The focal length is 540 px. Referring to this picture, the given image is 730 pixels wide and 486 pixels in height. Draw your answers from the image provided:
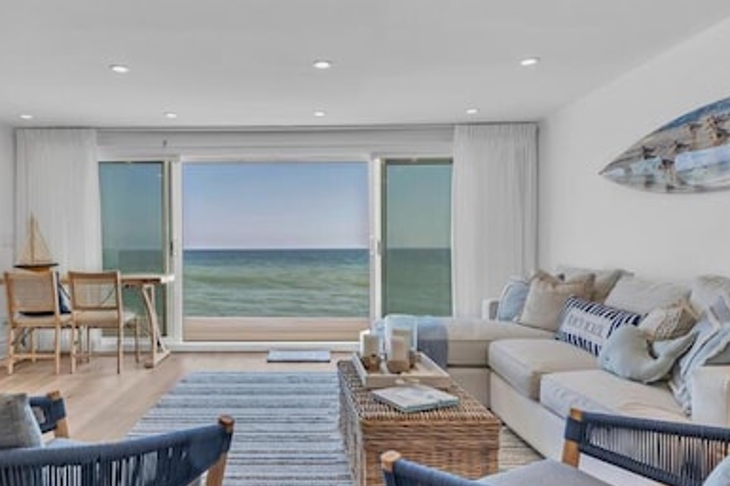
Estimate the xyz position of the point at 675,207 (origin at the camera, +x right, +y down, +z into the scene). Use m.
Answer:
(1.85, -0.21, 3.53)

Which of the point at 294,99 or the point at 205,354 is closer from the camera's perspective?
the point at 294,99

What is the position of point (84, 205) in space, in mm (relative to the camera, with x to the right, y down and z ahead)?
(-2837, -376, 5129)

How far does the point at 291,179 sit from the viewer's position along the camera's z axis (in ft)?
39.0

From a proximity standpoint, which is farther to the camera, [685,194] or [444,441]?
[685,194]

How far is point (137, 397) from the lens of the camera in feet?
12.1

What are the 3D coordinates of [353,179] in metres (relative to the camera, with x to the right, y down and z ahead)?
(-0.32, -1.43, 12.21)

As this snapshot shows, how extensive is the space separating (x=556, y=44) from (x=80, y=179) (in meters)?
4.37

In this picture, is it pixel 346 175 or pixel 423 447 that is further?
pixel 346 175

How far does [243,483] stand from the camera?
95.0 inches

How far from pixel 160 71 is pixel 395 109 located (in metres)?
2.10

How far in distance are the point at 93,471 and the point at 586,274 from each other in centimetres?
365

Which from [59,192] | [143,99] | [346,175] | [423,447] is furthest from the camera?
[346,175]

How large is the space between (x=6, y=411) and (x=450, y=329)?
3.01 m

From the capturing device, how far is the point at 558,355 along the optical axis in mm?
3100

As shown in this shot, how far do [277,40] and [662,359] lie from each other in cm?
249

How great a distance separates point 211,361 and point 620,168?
3.72 meters

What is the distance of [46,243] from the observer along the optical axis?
16.6 feet

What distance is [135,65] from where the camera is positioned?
11.1 ft

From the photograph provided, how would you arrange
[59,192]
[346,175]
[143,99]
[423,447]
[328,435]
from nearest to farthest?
[423,447] → [328,435] → [143,99] → [59,192] → [346,175]

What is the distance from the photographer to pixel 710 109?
3.19 m

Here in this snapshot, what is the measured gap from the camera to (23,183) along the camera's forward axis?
16.6 feet

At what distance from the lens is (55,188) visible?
5.09 meters
